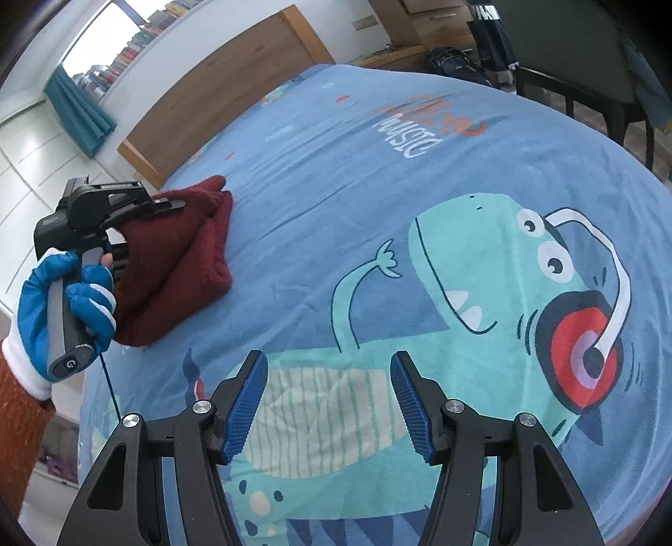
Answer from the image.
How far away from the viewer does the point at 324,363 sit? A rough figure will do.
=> ~16 centimetres
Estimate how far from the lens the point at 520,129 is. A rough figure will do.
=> ~19 centimetres
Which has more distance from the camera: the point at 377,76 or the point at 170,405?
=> the point at 377,76
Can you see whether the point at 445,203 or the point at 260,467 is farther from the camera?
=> the point at 445,203
